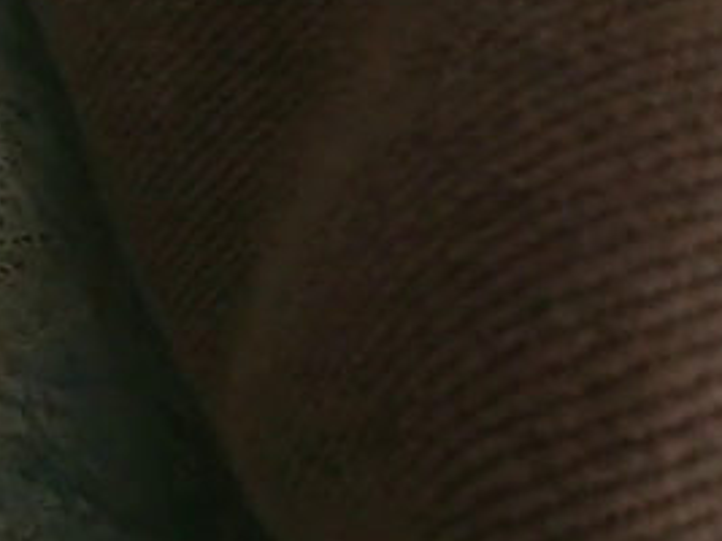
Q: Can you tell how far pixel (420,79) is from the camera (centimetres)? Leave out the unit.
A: 6.4
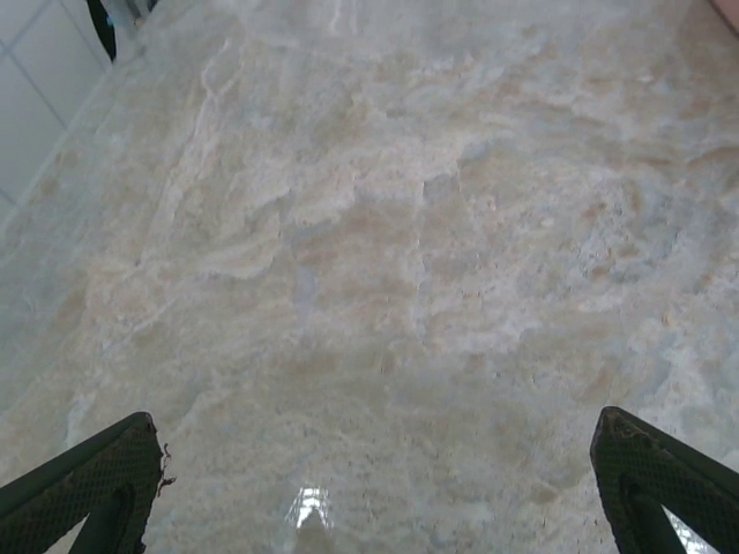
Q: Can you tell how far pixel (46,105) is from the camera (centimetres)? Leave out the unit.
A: 34.8
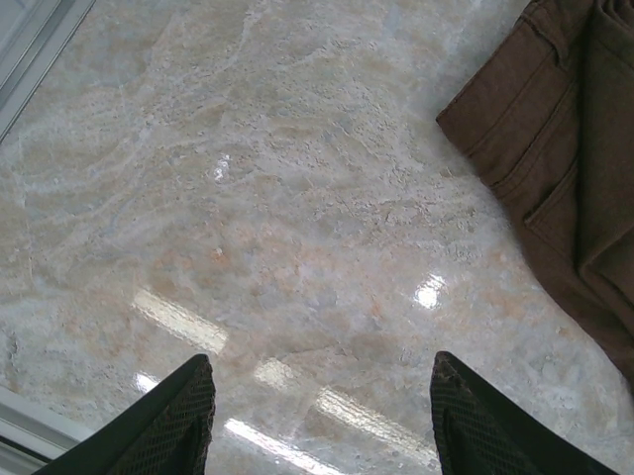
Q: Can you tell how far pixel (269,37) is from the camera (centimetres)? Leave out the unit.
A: 27.4
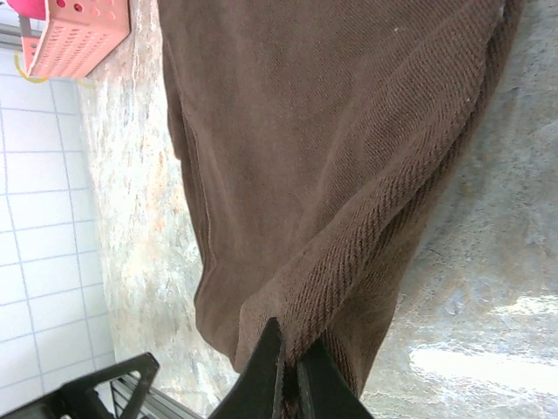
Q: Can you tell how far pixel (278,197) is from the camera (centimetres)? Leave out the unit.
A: 19.8
